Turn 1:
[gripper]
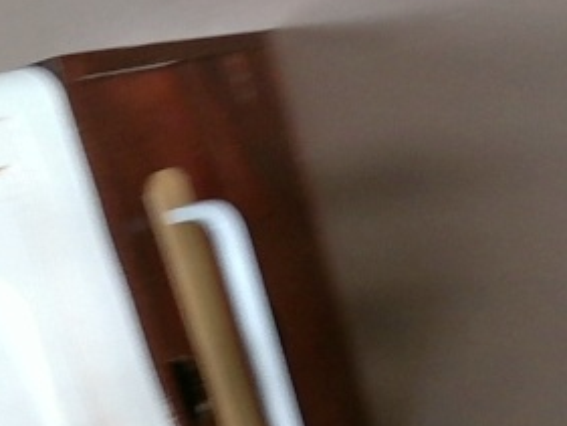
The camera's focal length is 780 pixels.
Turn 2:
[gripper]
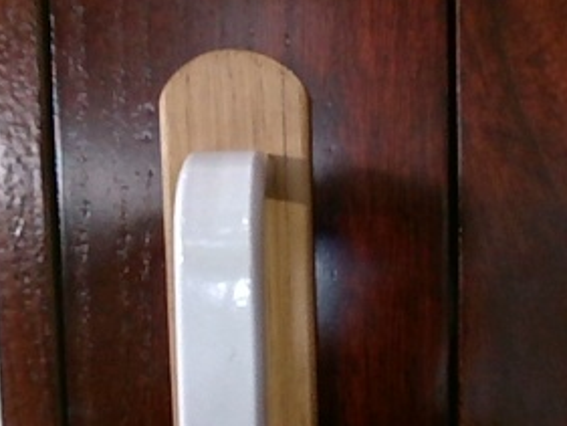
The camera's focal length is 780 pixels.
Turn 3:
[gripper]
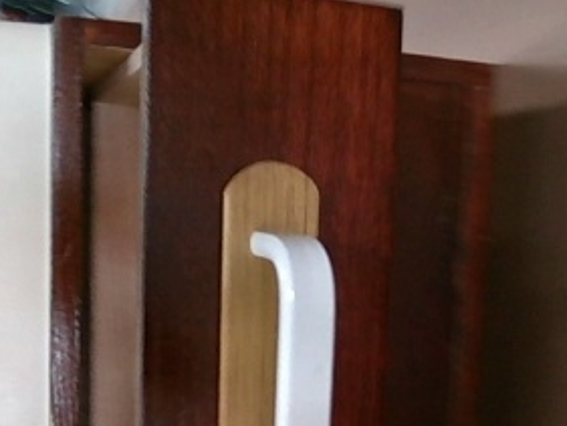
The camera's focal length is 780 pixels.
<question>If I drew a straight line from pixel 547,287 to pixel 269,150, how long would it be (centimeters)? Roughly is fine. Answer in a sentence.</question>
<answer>I get 17 centimeters.</answer>
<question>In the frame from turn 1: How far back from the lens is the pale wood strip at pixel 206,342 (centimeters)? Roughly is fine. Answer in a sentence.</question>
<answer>I'd say 40 centimeters.</answer>
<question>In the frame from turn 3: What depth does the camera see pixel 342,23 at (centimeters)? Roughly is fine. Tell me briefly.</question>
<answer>Close to 24 centimeters.</answer>
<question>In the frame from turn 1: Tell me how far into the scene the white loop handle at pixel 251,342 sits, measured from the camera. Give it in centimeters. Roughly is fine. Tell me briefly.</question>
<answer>Close to 40 centimeters.</answer>
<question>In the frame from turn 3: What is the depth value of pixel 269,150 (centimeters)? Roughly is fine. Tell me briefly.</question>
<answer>Roughly 23 centimeters.</answer>
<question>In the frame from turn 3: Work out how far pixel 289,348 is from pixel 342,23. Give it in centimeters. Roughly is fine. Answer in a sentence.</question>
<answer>My estimate is 10 centimeters.</answer>
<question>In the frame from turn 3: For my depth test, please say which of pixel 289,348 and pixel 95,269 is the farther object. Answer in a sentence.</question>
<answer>I think pixel 95,269.</answer>
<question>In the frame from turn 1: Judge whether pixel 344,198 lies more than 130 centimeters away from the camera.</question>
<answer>No</answer>
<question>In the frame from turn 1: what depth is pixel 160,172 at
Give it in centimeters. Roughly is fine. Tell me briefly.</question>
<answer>Approximately 40 centimeters.</answer>
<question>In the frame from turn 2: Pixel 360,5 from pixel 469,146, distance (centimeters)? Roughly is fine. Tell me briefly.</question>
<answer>3 centimeters or so.</answer>
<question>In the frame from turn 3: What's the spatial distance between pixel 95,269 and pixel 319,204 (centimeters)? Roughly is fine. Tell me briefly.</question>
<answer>Around 13 centimeters.</answer>
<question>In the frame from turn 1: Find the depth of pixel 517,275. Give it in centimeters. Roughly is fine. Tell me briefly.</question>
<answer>Maybe 49 centimeters.</answer>
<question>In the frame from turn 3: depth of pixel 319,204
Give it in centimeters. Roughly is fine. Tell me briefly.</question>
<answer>23 centimeters from the camera.</answer>
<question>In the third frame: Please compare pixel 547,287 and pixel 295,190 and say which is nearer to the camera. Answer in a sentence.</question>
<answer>Pixel 295,190 is closer to the camera.</answer>
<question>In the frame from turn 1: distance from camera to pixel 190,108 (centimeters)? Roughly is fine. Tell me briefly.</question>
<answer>Depth: 43 centimeters.</answer>
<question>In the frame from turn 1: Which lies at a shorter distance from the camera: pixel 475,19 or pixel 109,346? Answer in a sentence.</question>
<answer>Pixel 109,346 is in front.</answer>
